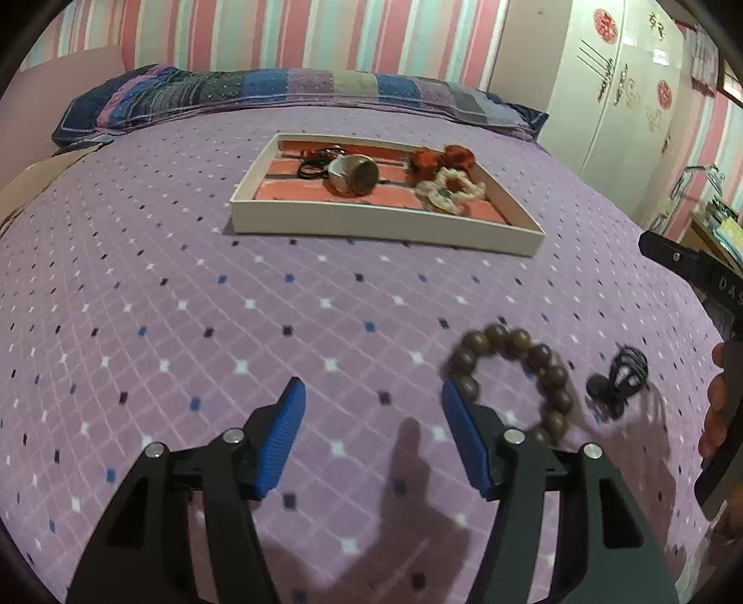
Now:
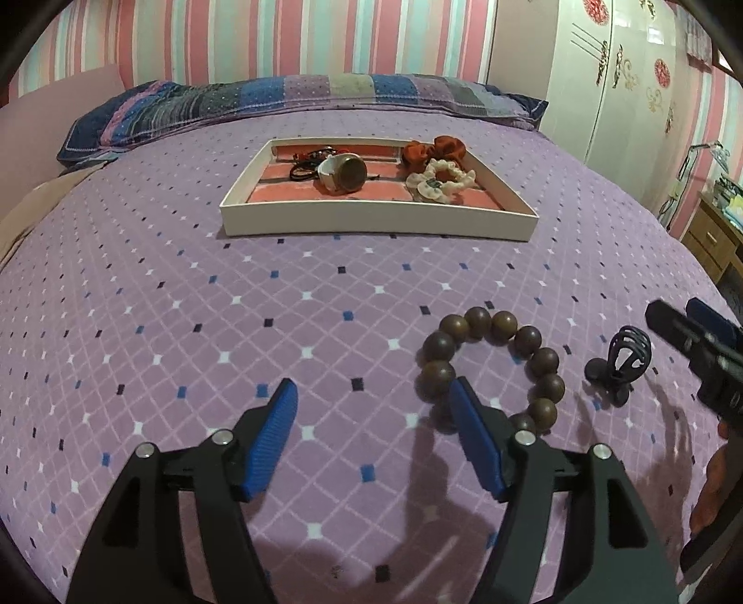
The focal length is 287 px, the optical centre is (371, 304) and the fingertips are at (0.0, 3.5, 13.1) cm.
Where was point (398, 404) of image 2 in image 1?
[425, 419]
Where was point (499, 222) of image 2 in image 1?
[508, 237]
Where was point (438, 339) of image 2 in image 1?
[462, 355]
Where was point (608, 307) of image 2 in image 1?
[606, 326]
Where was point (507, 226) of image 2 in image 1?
[515, 241]
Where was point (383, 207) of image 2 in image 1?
[396, 215]
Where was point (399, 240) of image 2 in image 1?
[413, 249]
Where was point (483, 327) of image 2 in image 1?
[501, 343]
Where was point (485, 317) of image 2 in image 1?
[503, 334]
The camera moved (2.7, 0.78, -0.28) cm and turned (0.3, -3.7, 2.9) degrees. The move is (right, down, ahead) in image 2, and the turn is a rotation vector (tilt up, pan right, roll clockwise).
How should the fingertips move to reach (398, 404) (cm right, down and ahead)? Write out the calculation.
Match in image 1: (425, 419)
Lens distortion: small
Corrected for the turn = (425, 419) rotated by (-0.3, 3.7, -2.9) degrees = (451, 419)
Shift in x = 451 - 398 = 53 px
Pixels from centre = 451 - 371 = 80 px
Depth = (focal length × move right - pixels from centre × move ahead) / shift = (287 × 2.7 - 80 × (-0.28)) / 53 = (774.9 - (-22.4)) / 53 = 797.3 / 53 = 15.0 cm
Right of the camera ≈ 1.5 cm
Down from the camera ≈ 5.5 cm
Offset = (right, down, depth) - fingertips = (1.5, 5.5, 15.0) - (0.0, 3.5, 13.1) = (1.5, 2.0, 1.9) cm
Between the fingers? no
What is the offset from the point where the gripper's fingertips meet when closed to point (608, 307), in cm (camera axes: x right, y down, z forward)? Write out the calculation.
Match in image 1: (606, 326)
Lens distortion: too large to triangulate
Estimated depth ≈ 21.5 cm
Right of the camera ≈ 23.8 cm
Down from the camera ≈ 0.3 cm
Offset = (right, down, depth) - fingertips = (23.8, 0.3, 21.5) - (0.0, 3.5, 13.1) = (23.8, -3.2, 8.4) cm
Between the fingers? no
